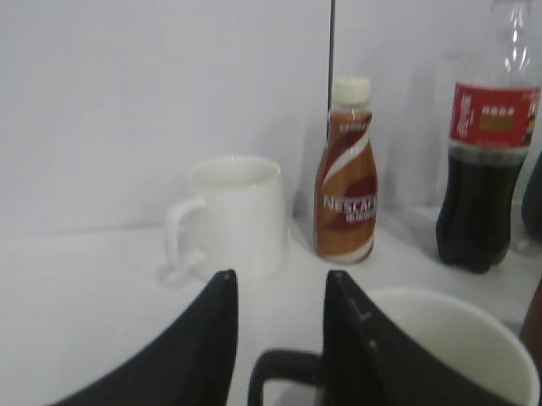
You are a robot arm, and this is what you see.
- sideways alignment to the cup at (230,226): 3.6 cm left
- forward gripper travel left to the cup at (230,226): 19.9 cm
